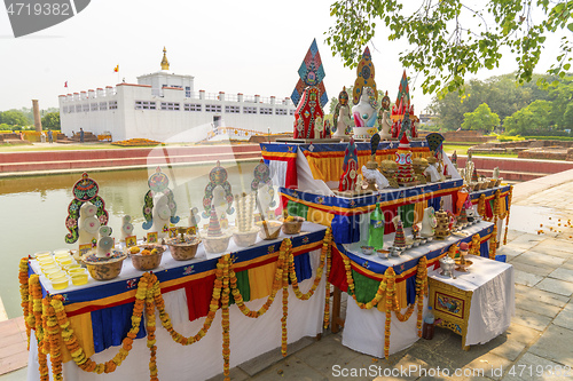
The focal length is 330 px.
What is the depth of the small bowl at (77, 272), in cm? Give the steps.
Endpoints: (67, 272), (86, 270)
Physical size ≈ 15.2 cm
Apparent size = √((86 − 67)² + (272 − 270)²) = 19 px
Distance = focal length × physical size ÷ apparent size = 330 × 15.2 ÷ 19 = 264.0 cm
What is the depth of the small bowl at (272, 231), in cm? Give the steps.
Endpoints: (256, 224), (282, 224)
Physical size ≈ 30.4 cm
Apparent size = 282 − 256 = 26 px
Distance = focal length × physical size ÷ apparent size = 330 × 30.4 ÷ 26 = 385.8 cm
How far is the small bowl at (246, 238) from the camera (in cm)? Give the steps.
Endpoints: (232, 234), (257, 234)
Physical size ≈ 28.1 cm
Apparent size = 257 − 232 = 25 px
Distance = focal length × physical size ÷ apparent size = 330 × 28.1 ÷ 25 = 370.9 cm
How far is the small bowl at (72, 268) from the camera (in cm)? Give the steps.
Endpoints: (65, 270), (80, 266)
Physical size ≈ 13.8 cm
Apparent size = √((80 − 65)² + (270 − 266)²) = 16 px
Distance = focal length × physical size ÷ apparent size = 330 × 13.8 ÷ 16 = 284.6 cm
